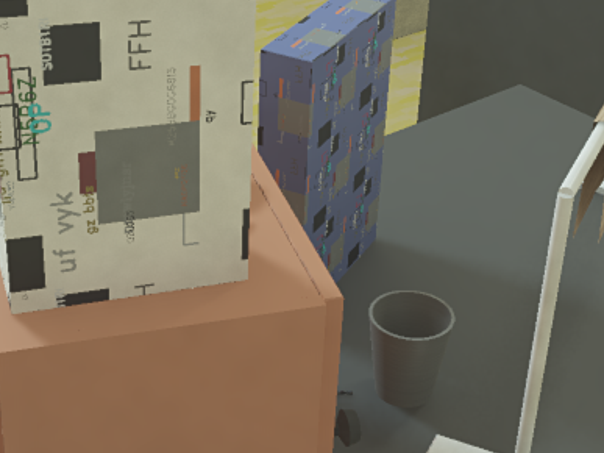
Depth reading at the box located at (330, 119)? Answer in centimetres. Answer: 122.9 cm
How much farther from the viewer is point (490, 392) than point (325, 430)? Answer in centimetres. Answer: 31.0 cm
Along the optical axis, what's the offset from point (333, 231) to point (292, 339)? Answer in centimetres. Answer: -46.4 cm
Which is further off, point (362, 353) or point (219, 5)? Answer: Point (362, 353)
